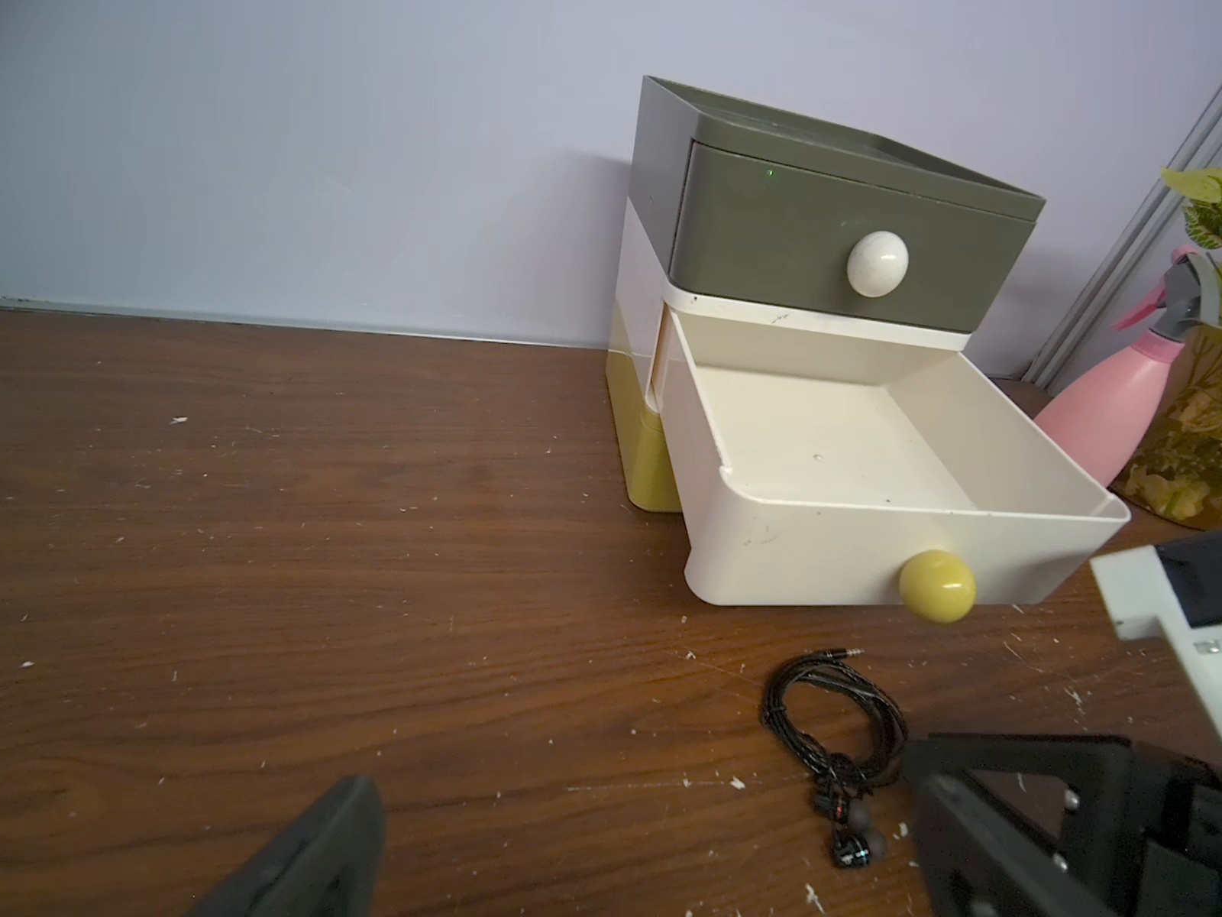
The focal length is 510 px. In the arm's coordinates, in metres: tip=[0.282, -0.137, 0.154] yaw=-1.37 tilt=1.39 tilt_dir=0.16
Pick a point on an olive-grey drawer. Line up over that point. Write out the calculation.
Olive-grey drawer: pixel (774, 224)
Where the gripper would land: below the image
Offset right in the image: about 0.046 m
Offset up in the image: about 0.237 m
Image right, in the arm's axes = (cos(yaw), sin(yaw)) = (cos(-1.37), sin(-1.37)) = (0.199, -0.980)
Image up, in the arm's axes = (-sin(yaw), cos(yaw)) = (0.980, 0.199)
Move = offset right * image right + offset up * image up = 0.046 * (0.199, -0.980) + 0.237 * (0.980, 0.199) = (0.241, 0.002) m
Target = tip + move = (0.282, -0.137) + (0.241, 0.002) = (0.523, -0.135) m
Length of the move = sqrt(0.241^2 + 0.002^2) = 0.241 m
Lined up before moving (within 0.02 m)? 0.241 >= 0.02, so no
